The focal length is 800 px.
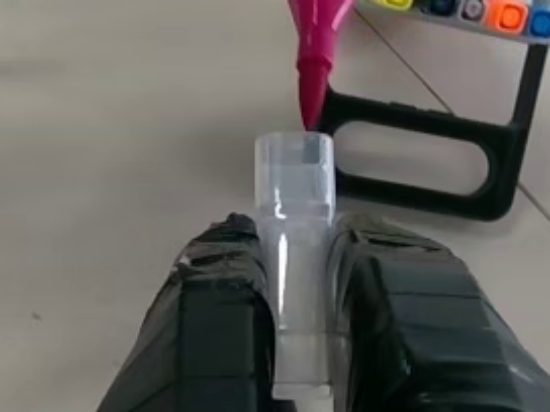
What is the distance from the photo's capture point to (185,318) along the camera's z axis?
0.07 m

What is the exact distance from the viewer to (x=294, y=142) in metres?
0.11

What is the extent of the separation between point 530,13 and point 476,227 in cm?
8.0

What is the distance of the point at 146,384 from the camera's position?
0.07 meters

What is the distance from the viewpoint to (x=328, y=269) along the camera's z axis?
9.9 centimetres

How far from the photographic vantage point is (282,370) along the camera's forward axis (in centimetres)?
9.0

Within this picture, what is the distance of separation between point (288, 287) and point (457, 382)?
1.38 inches

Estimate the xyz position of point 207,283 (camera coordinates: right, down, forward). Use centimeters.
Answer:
(-0.7, 0.8, 8.0)

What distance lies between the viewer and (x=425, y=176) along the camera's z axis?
31.2 cm

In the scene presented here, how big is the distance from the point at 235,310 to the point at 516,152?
0.25m

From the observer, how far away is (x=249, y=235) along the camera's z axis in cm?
10.0

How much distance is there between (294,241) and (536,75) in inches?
9.49

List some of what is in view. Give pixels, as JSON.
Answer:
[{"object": "small clear cap", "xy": [296, 184]}]

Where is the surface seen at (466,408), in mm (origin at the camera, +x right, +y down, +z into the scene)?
(15, 16, 63)

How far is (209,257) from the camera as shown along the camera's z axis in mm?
90
